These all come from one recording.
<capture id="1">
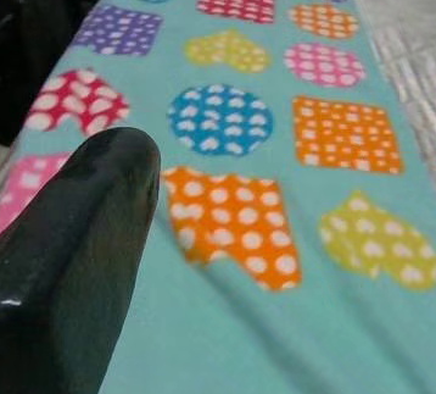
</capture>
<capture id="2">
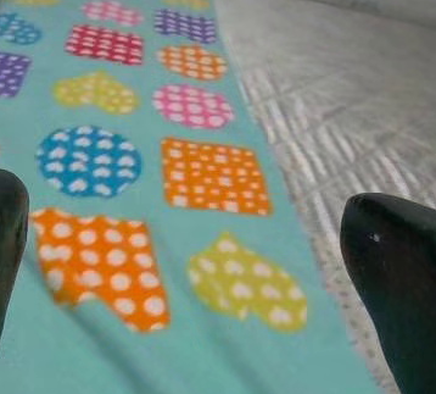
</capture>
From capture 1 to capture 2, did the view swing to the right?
yes
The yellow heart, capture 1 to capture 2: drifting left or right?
left
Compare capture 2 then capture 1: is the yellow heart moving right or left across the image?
right
